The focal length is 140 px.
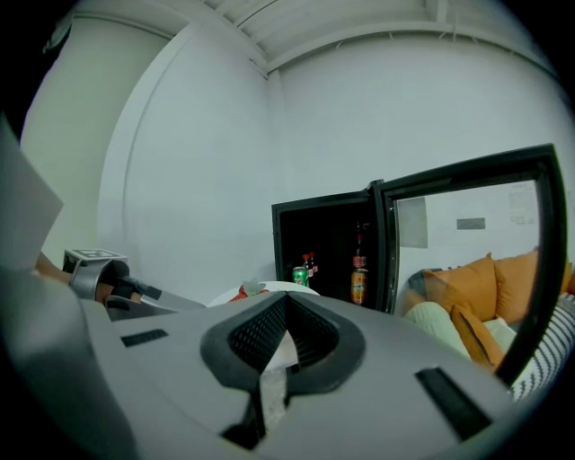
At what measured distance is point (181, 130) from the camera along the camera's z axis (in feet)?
1.53

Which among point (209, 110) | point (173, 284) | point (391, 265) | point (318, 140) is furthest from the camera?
point (318, 140)

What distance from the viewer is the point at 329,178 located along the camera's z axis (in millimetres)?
768

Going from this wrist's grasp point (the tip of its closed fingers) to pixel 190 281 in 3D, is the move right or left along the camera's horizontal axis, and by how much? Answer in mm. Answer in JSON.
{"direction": "left", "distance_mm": 420}

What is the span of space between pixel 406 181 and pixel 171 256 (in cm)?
77.4

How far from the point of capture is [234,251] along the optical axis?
0.68 m

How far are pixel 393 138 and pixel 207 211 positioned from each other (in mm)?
1021

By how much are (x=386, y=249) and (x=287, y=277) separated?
0.35 meters

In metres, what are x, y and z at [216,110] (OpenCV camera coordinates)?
(-0.429, -0.696, 0.596)

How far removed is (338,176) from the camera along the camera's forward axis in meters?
0.74

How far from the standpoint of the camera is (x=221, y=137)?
637mm

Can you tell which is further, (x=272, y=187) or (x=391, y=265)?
(x=272, y=187)

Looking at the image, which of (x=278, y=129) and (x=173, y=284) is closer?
(x=173, y=284)

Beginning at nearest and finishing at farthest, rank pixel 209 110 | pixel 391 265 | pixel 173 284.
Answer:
pixel 391 265
pixel 173 284
pixel 209 110

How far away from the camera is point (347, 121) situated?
2.201 feet

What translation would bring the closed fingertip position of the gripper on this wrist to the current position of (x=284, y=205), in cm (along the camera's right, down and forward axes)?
(-0.8, -13.5, 37.0)

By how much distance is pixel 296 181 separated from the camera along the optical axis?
0.88 meters

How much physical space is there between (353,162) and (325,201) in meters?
0.48

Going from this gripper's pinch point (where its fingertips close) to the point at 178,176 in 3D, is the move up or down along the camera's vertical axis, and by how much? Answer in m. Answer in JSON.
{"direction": "up", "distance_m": 0.280}

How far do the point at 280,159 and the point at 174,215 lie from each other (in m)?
0.77

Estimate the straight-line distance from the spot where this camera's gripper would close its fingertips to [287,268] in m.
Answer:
0.41

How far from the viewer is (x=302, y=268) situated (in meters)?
0.53

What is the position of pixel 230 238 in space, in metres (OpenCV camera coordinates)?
(-0.299, 0.052, 0.666)

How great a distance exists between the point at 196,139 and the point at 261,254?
0.73 metres

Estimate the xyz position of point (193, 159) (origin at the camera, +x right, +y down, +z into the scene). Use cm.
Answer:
(-45.1, -32.8, 52.8)

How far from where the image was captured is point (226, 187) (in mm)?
664
